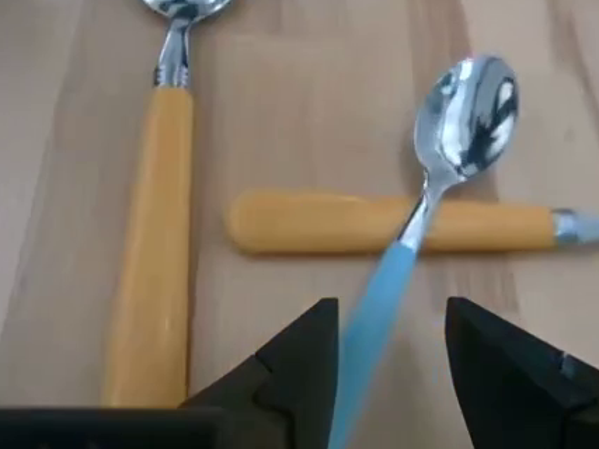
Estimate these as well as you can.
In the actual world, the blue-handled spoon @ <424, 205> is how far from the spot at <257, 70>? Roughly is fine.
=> 8 cm
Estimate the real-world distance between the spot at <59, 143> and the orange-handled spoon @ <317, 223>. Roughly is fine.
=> 9 cm
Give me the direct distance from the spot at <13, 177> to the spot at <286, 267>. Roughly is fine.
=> 9 cm
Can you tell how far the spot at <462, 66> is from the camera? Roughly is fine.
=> 14 cm
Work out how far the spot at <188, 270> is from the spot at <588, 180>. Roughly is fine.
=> 14 cm
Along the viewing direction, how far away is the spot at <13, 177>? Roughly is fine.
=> 15 cm
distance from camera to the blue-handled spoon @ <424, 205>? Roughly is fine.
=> 14 cm
